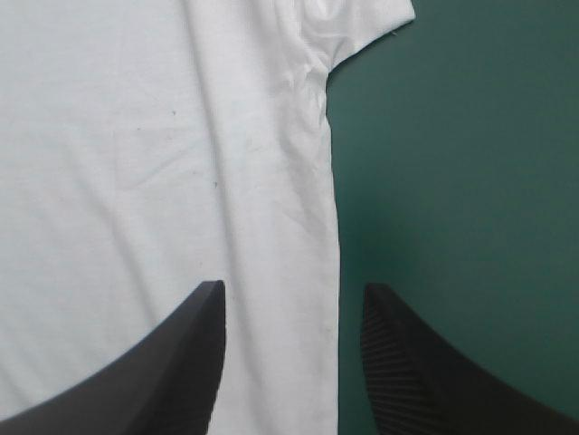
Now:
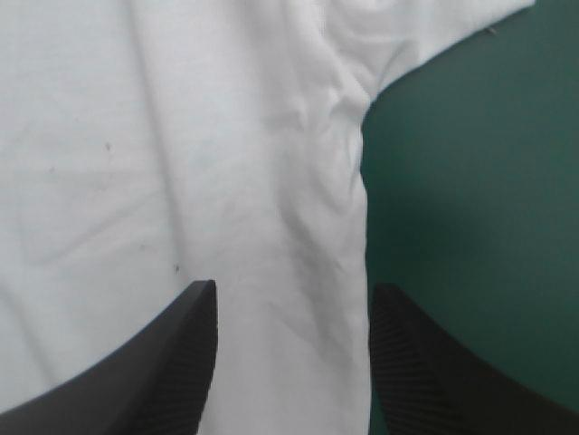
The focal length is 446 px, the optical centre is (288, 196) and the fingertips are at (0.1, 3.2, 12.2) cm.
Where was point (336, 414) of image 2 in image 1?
[318, 267]
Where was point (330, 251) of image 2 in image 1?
[309, 161]
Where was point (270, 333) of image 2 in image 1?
[275, 220]
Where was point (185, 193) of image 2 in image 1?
[222, 133]
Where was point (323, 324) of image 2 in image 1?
[307, 207]
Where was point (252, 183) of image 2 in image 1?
[262, 127]
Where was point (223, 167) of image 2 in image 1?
[245, 118]
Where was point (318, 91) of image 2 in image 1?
[299, 67]
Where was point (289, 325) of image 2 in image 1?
[287, 213]
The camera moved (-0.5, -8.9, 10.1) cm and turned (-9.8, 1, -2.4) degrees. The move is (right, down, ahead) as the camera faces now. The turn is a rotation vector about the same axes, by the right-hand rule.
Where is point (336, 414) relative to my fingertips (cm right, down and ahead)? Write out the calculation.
In image 1: (318, 267)
Lens distortion: small
Without the rotation = (318, 267) rotated by (9.8, -1, 2.4) degrees = (308, 191)
Shift in y = 191 - 414 = -223 px
Pixels from centre = 191 - 196 = -5 px
Depth = (focal length × move down - pixels from centre × move ahead) / shift = (446 × (-8.9) - (-5) × 10.1) / (-223) = (-3969.4 - (-50.5)) / (-223) = -3918.9 / (-223) = 17.6 cm
Right of the camera = (x - centre x) × depth / focal length = (336 - 288) × 17.6 / 446 = 1.9 cm
Down from the camera = (y - centre y) × depth / focal length = (414 - 196) × 17.6 / 446 = 8.6 cm
Offset = (right, down, depth) - fingertips = (1.9, 8.6, 17.6) - (0.1, 3.2, 12.2) = (1.8, 5.4, 5.4) cm
Between the fingers? no
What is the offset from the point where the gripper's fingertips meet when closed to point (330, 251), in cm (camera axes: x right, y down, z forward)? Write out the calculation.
In image 1: (309, 161)
Lens distortion: small
Without the rotation = (309, 161) rotated by (9.8, -1, 2.4) degrees = (305, 83)
Shift in y = 83 - 251 = -168 px
Pixels from centre = 83 - 196 = -113 px
Depth = (focal length × move down - pixels from centre × move ahead) / shift = (446 × (-8.9) - (-113) × 10.1) / (-168) = (-3969.4 - (-1141.3)) / (-168) = -2828.1 / (-168) = 16.8 cm
Right of the camera = (x - centre x) × depth / focal length = (330 - 288) × 16.8 / 446 = 1.6 cm
Down from the camera = (y - centre y) × depth / focal length = (251 - 196) × 16.8 / 446 = 2.1 cm
Offset = (right, down, depth) - fingertips = (1.6, 2.1, 16.8) - (0.1, 3.2, 12.2) = (1.5, -1.1, 4.6) cm
Between the fingers? no
